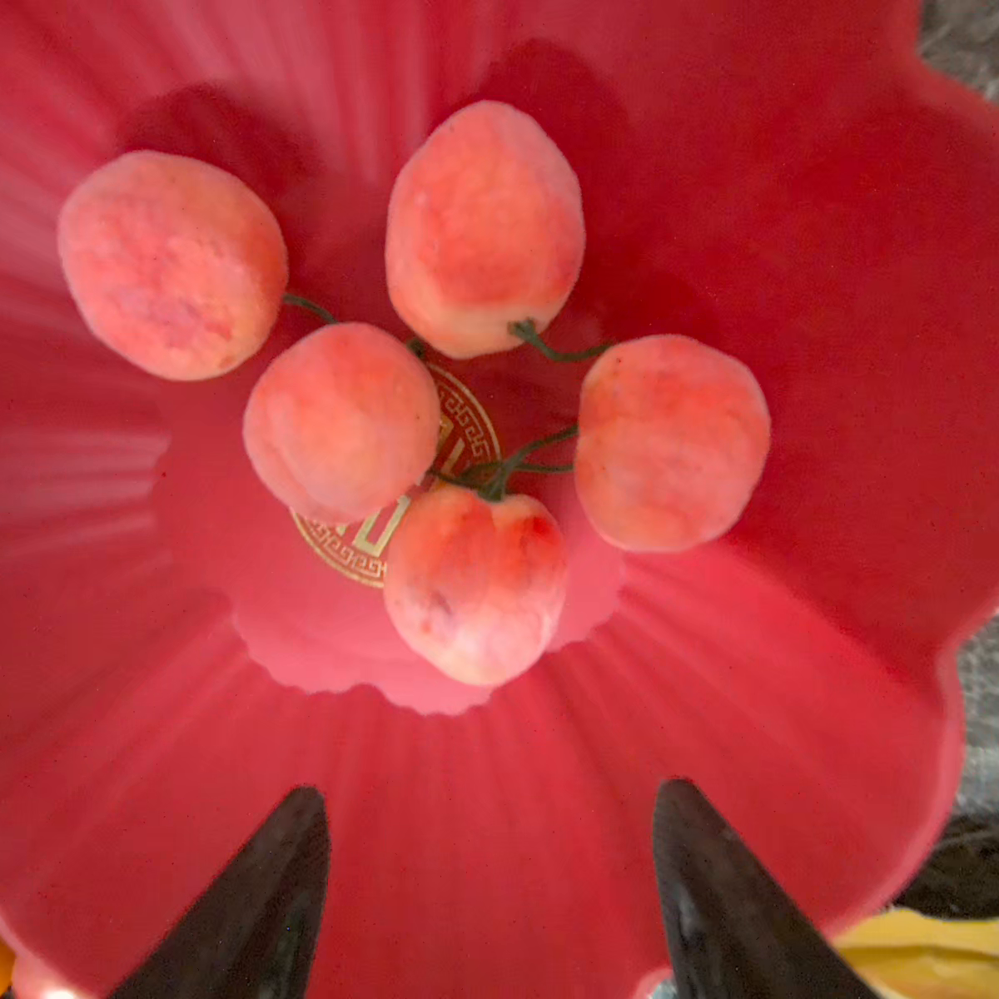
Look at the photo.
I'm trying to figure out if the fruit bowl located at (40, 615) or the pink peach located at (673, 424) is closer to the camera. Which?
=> The nearer one is the pink peach.
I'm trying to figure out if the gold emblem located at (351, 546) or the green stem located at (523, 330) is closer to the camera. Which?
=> The nearer one is the green stem.
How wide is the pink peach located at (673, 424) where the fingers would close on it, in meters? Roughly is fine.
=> It measures about 0.04 meters.
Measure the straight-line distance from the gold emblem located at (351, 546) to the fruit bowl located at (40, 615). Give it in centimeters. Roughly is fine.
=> Just about 8 centimeters.
